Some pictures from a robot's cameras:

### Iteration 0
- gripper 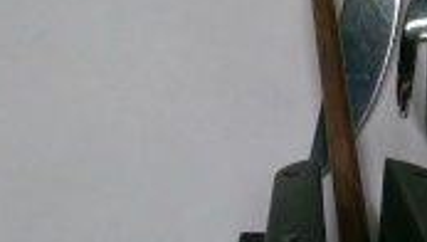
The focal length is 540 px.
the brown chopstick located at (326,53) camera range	13.1 centimeters.
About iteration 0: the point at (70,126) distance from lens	14.6 centimeters.
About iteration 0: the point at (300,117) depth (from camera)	12.7 centimeters.

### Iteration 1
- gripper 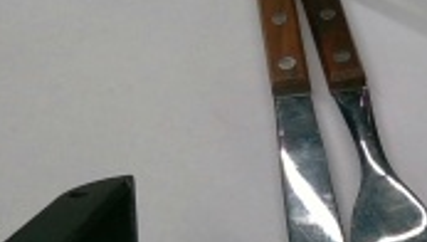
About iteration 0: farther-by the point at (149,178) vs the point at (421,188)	5.2 centimeters.
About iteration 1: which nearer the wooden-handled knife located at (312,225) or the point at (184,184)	The wooden-handled knife located at (312,225).
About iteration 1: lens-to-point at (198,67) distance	21.1 centimeters.
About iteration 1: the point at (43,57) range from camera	24.0 centimeters.
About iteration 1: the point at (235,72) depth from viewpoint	20.3 centimeters.
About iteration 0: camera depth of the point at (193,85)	14.1 centimeters.
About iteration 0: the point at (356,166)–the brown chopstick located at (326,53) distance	4.0 centimeters.
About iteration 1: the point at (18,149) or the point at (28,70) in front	The point at (18,149).
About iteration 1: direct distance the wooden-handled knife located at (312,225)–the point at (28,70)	14.4 centimeters.
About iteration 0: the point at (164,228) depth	12.3 centimeters.
